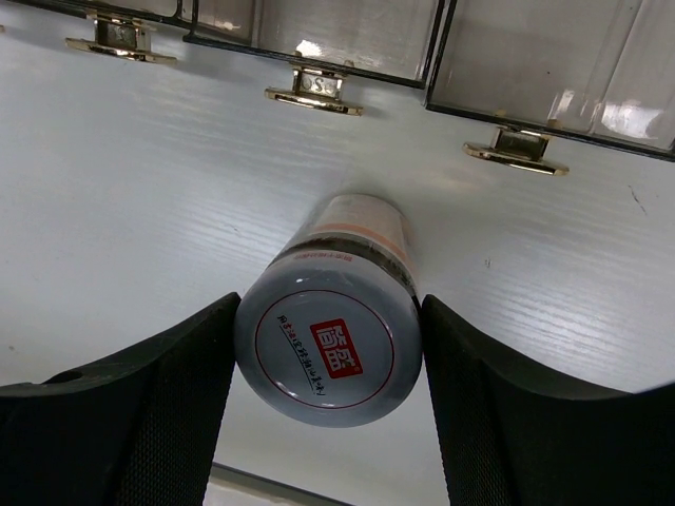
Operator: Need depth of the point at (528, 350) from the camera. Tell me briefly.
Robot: I'd say 222 millimetres.
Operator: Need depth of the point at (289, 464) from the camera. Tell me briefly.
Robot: I'd say 274 millimetres.
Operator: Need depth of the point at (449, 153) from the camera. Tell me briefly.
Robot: I'd say 193 millimetres.
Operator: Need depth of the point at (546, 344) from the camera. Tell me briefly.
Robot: I'd say 219 millimetres.
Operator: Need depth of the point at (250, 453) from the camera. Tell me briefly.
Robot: I'd say 276 millimetres.
